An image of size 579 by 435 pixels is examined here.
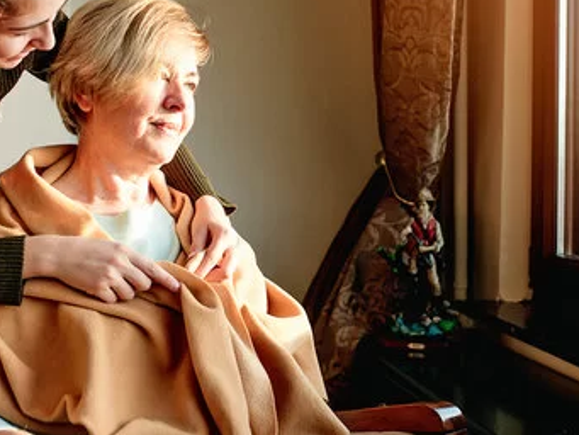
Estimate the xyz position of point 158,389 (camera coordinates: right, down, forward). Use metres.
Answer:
(-0.19, 0.24, 1.23)

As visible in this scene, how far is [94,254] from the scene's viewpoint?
1.22m

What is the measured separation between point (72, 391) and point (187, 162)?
1.72 ft

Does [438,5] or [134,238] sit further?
[438,5]

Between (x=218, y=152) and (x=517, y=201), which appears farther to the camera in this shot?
(x=218, y=152)

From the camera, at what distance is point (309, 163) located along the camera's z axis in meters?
2.97

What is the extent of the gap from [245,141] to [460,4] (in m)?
1.03

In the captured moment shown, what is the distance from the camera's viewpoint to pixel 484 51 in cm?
234

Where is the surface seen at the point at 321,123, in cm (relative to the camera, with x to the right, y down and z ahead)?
(11, -32, 296)

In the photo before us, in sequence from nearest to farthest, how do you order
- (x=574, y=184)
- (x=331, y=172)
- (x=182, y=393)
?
(x=182, y=393) < (x=574, y=184) < (x=331, y=172)

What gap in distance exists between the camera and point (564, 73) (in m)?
2.11

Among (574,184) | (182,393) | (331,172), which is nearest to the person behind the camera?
(182,393)

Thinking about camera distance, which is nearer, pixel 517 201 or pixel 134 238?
pixel 134 238

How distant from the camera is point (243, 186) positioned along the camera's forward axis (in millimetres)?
2981

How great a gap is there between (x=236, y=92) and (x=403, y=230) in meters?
0.87

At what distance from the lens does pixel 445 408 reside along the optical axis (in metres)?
1.32

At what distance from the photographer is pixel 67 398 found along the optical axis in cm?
115

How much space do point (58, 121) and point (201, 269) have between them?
1579mm

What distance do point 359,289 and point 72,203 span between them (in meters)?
1.25

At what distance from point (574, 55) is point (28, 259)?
4.77ft

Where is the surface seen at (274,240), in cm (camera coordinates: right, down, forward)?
(-5, 8, 298)

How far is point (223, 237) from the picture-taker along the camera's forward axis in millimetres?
1401

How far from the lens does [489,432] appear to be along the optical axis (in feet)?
5.19
